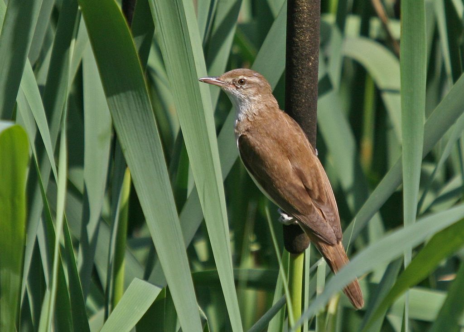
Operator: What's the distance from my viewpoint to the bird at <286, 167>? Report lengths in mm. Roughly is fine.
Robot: 547 mm
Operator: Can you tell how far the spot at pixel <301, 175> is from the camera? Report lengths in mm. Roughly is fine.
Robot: 542 mm
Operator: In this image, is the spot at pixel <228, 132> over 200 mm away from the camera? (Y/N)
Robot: Y
